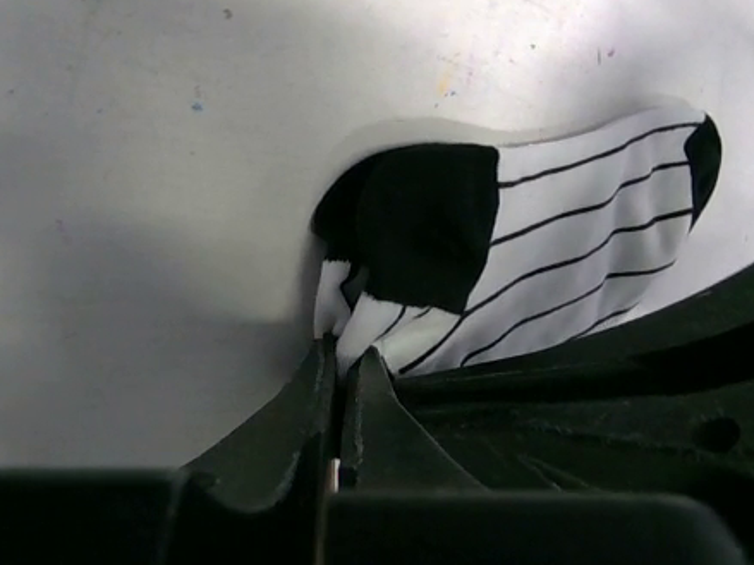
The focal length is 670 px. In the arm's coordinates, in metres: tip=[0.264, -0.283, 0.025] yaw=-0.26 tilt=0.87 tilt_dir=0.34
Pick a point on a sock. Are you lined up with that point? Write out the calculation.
Sock: at (490, 255)
Going straight down, the gripper lands at: (306, 333)
Offset right in the image ≈ 0.056 m
Offset up in the image ≈ 0.007 m
Image right, in the arm's axes = (cos(yaw), sin(yaw)) = (cos(-0.26), sin(-0.26)) = (0.966, -0.257)
Image up, in the arm's axes = (-sin(yaw), cos(yaw)) = (0.257, 0.966)
Move = offset right · image right + offset up · image up = 0.056 · (0.966, -0.257) + 0.007 · (0.257, 0.966) = (0.056, -0.008) m
Target = tip + move = (0.264, -0.283) + (0.056, -0.008) = (0.320, -0.291) m
Distance to move = √(0.056² + (-0.008)²) = 0.057 m
Lined up (within 0.02 m)? 0.057 ≥ 0.02, so no
